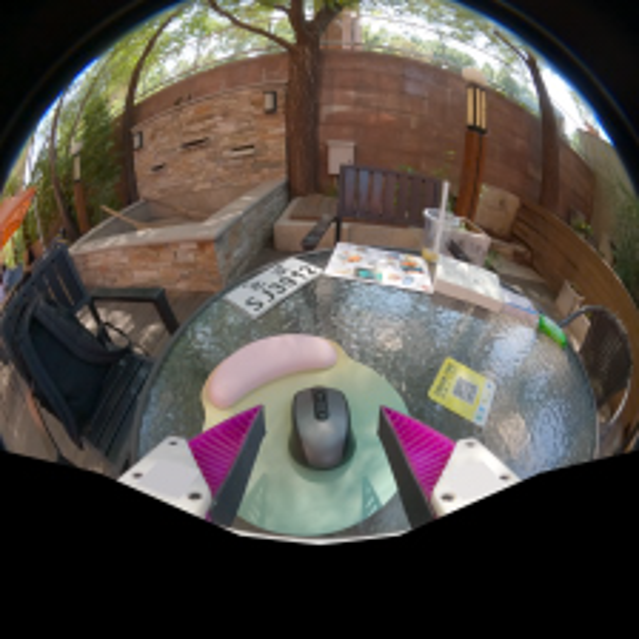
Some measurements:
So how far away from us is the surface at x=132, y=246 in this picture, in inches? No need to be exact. about 58 inches
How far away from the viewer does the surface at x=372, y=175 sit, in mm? about 993 millimeters
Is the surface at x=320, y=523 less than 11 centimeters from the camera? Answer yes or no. no
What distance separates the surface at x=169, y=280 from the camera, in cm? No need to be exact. about 164 centimeters
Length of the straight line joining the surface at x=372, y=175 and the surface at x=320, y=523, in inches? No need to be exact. about 47 inches
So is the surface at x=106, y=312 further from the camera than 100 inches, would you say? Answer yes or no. no
